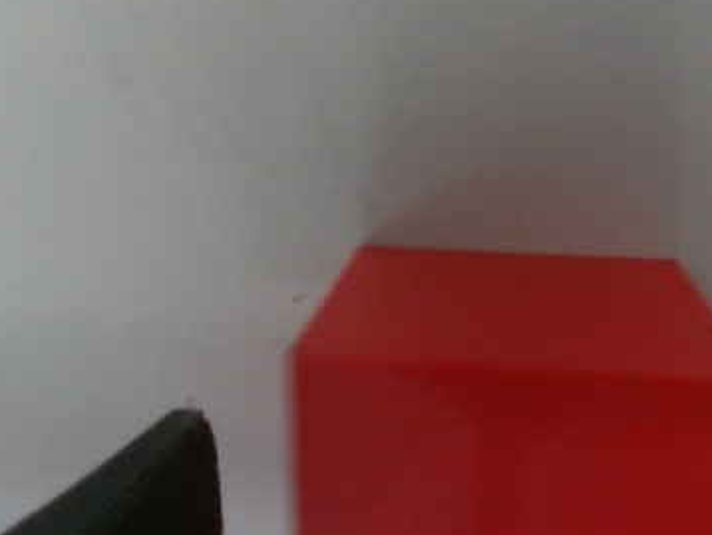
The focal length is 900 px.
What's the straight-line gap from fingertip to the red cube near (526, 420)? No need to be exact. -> 2 cm
